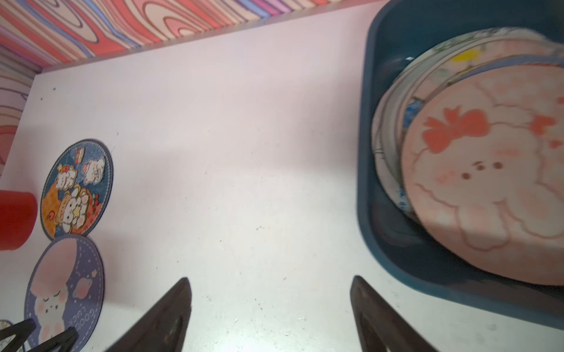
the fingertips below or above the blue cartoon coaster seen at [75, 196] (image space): below
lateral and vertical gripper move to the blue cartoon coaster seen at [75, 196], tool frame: 360 mm to the left and 103 mm down
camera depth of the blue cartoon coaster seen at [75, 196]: 357 mm
